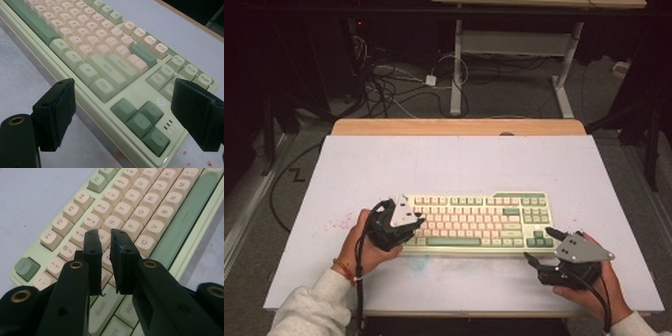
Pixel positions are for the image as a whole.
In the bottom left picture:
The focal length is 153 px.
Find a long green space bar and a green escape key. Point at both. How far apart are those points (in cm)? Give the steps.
Long green space bar: at (189, 213), depth ≈ 13.8 cm
Green escape key: at (26, 269), depth ≈ 14.3 cm
Gap across the image ≈ 16.0 cm
Depth gap = 14.3 - 13.8 = 0.5 cm
Total distance = √(gap across the image² + depth gap²) = √(16.0² + 0.5²) = 16.0 cm
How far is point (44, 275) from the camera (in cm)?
13.8
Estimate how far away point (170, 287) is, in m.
0.061
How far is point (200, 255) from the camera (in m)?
0.147
